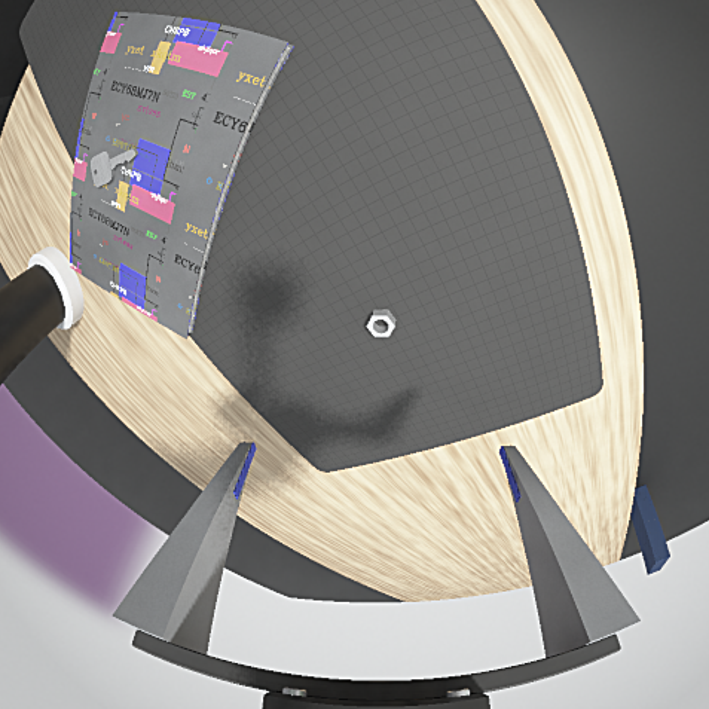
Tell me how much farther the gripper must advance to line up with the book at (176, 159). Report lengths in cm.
~9.3 cm.

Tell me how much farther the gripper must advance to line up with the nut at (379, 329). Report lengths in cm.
~10.2 cm.

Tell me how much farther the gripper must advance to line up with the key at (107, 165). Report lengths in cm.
~9.5 cm.

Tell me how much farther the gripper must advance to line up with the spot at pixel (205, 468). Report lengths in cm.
~15.9 cm.

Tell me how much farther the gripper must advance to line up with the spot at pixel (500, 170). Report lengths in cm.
~8.5 cm.

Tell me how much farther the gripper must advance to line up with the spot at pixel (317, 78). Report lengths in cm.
~8.9 cm.

